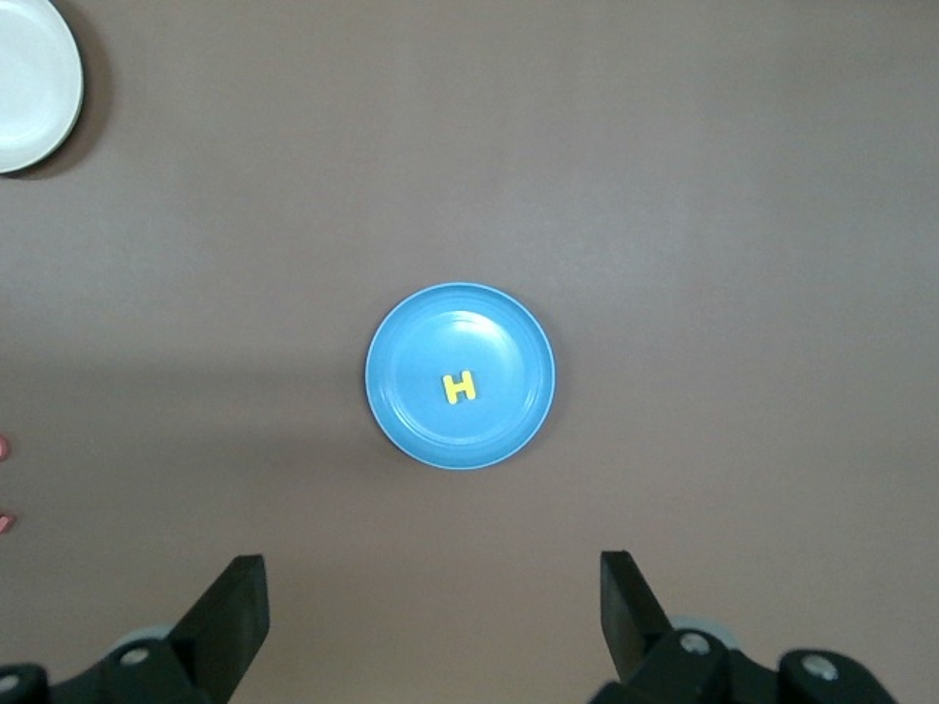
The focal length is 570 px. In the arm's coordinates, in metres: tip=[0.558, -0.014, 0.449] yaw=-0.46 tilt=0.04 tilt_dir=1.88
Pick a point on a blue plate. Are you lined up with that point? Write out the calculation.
Blue plate: at (461, 360)
Spot straight below the gripper: (470, 373)
Offset right in the image ~ -0.010 m
Offset up in the image ~ 0.015 m
Image right, in the arm's axes = (cos(yaw), sin(yaw)) = (cos(-0.46), sin(-0.46)) = (0.896, -0.444)
Image up, in the arm's axes = (-sin(yaw), cos(yaw)) = (0.444, 0.896)
Move = offset right * image right + offset up * image up = -0.010 * (0.896, -0.444) + 0.015 * (0.444, 0.896) = (-0.002, 0.018) m
Goal = tip + move = (0.558, -0.014) + (-0.002, 0.018) = (0.556, 0.004) m
Distance to move = sqrt((-0.002)**2 + 0.018**2) = 0.018 m
Lined up (within 0.02 m)? 0.018 < 0.02, so yes
